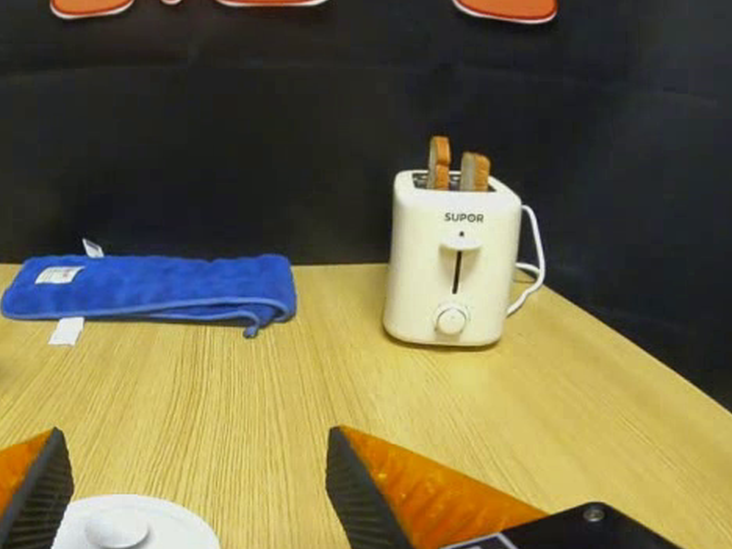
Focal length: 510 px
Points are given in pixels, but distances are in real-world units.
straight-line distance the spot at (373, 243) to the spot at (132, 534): 60.8 cm
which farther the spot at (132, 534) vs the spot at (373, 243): The spot at (373, 243)
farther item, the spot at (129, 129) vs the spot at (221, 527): The spot at (129, 129)
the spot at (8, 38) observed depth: 49.5 cm
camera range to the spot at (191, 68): 57.6 cm
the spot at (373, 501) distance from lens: 11.5 cm
